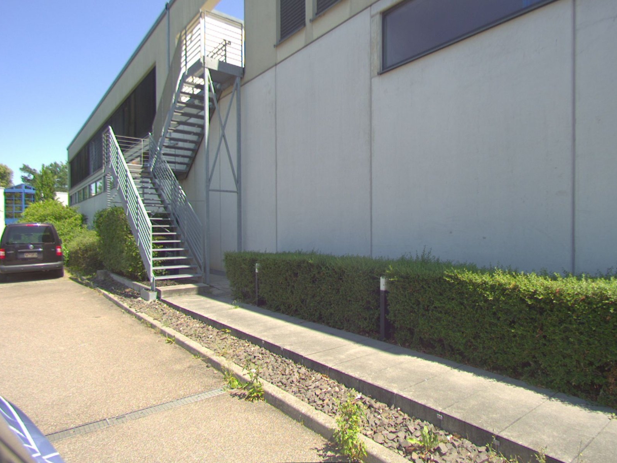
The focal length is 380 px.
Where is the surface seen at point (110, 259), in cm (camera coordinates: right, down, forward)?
(-550, 75, 1095)

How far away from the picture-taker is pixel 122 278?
37.7 feet

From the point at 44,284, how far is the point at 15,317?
217 inches

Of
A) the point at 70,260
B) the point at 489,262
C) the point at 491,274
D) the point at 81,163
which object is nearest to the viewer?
the point at 491,274

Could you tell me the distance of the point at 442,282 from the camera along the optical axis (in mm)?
3736

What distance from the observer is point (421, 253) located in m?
5.38

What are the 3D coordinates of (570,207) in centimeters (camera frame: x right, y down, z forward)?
(274, -24, 390)

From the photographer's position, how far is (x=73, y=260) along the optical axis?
14.5 m

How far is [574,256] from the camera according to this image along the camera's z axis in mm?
3863

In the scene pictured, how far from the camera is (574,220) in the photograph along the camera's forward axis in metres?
3.87

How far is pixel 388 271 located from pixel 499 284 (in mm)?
1437

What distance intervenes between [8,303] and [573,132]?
449 inches

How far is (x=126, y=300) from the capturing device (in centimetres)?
858

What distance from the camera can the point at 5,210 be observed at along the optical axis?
178ft

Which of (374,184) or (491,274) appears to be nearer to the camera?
(491,274)

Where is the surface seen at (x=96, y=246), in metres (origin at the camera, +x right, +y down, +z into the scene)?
(-7.21, 0.49, 13.46)

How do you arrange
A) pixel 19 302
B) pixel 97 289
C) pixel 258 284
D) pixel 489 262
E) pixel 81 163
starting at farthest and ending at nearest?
pixel 81 163, pixel 97 289, pixel 19 302, pixel 258 284, pixel 489 262

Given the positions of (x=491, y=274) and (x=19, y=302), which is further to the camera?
(x=19, y=302)

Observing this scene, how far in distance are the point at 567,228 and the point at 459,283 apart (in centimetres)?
141

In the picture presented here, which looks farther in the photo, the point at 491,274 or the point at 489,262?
the point at 489,262

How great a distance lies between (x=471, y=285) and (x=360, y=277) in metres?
1.41

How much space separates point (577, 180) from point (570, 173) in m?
0.10

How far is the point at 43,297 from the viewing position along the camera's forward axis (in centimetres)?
1007
